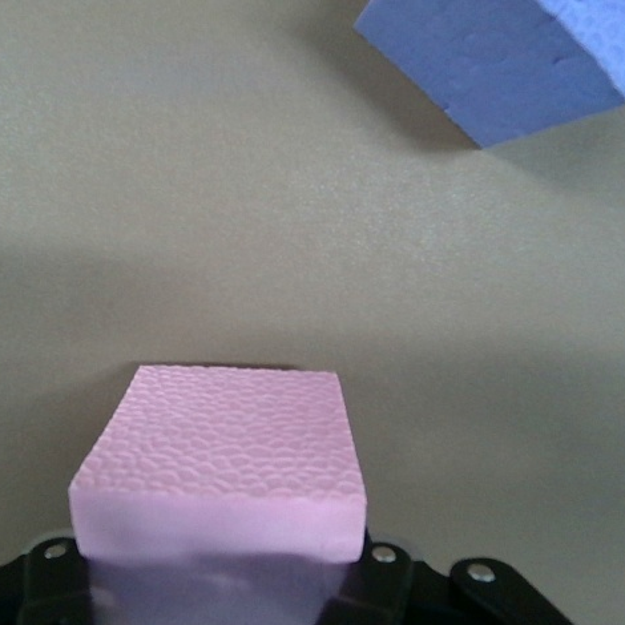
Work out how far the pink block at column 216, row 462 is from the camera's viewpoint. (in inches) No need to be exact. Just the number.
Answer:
5
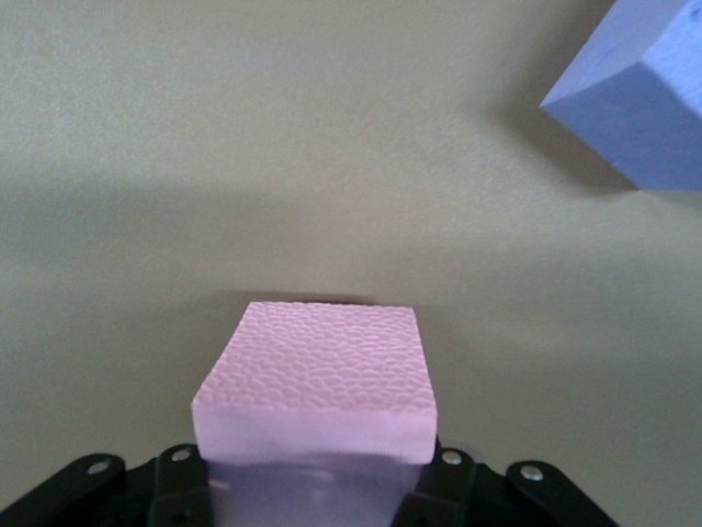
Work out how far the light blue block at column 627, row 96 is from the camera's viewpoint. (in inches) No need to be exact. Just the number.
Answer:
5
